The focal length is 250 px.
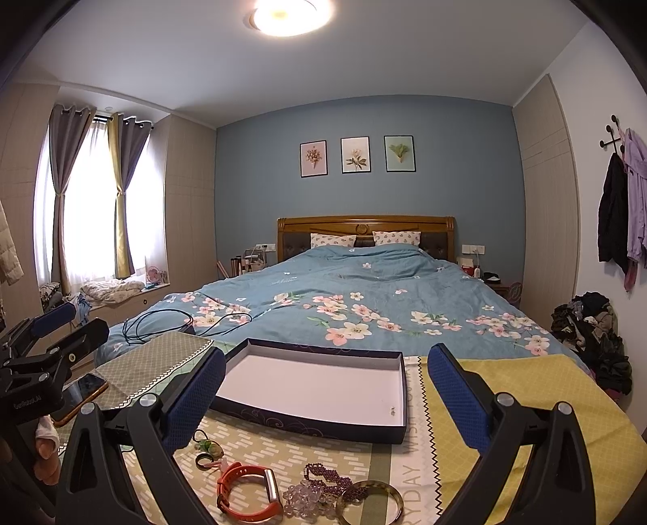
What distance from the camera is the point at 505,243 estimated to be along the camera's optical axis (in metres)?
2.062

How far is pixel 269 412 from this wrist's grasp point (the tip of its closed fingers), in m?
0.196

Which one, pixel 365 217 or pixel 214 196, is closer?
pixel 365 217

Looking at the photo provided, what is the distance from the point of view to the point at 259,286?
1349 mm

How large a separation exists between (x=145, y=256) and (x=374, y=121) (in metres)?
2.929

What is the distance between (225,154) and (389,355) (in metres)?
3.201

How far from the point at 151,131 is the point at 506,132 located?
4.029 m

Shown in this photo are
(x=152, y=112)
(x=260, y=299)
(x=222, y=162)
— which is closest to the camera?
(x=260, y=299)

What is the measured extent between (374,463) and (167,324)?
2.921ft

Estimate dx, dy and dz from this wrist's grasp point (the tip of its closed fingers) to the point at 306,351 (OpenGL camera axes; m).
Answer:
(-0.036, -0.096, -0.315)

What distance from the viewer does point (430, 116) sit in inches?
79.07

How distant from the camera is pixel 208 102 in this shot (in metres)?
1.927

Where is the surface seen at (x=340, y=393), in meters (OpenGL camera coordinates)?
(0.023, -0.172, -0.347)

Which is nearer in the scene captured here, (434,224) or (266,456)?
(266,456)

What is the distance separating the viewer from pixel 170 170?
209.5cm

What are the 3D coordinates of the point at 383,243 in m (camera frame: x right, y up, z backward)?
(0.531, 0.324, -2.198)

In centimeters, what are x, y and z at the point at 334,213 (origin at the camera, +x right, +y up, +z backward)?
(9.1, 67.8, -249.4)

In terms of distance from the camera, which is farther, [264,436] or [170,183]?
[170,183]

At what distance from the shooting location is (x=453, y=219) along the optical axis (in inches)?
84.26

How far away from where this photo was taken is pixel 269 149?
2544 mm

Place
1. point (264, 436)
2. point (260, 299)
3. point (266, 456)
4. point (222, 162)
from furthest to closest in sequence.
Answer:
1. point (222, 162)
2. point (260, 299)
3. point (264, 436)
4. point (266, 456)

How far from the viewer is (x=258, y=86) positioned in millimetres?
1828

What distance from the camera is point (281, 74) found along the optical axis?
1669 mm

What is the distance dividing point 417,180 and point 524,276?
5.123ft

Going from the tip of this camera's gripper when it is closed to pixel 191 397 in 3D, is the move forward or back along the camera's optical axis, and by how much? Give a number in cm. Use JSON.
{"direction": "back", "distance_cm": 5.8}

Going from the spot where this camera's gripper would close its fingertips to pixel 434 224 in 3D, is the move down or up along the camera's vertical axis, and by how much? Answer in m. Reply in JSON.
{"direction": "up", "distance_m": 0.558}

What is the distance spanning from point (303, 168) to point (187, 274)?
174.7 centimetres
